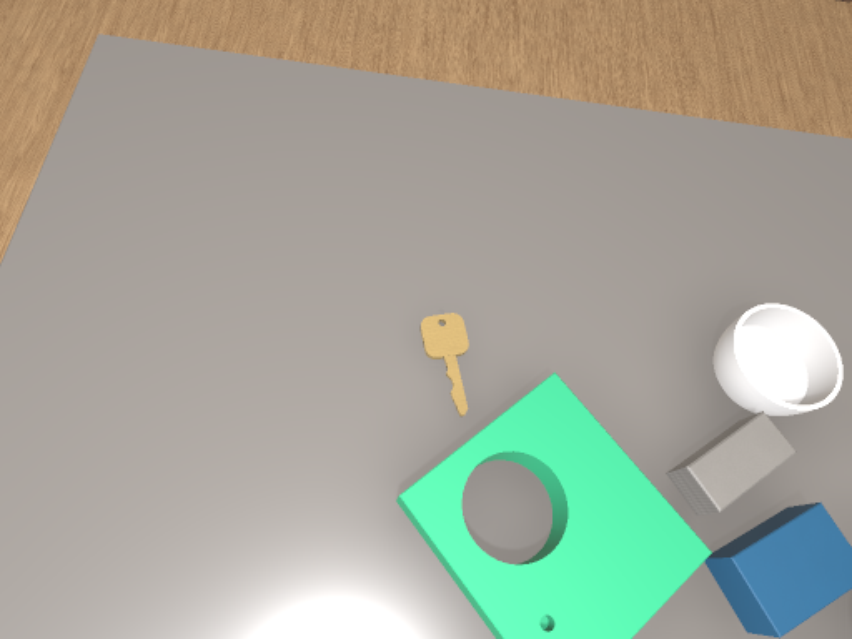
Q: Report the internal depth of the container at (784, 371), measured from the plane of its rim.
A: around 1.9 cm
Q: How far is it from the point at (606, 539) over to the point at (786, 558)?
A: around 8.1 cm
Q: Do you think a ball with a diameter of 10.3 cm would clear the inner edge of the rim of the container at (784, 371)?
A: no
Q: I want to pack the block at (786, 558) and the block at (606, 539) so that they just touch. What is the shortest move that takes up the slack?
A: around 0.8 cm
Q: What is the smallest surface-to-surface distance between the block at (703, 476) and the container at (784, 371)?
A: around 0.5 cm
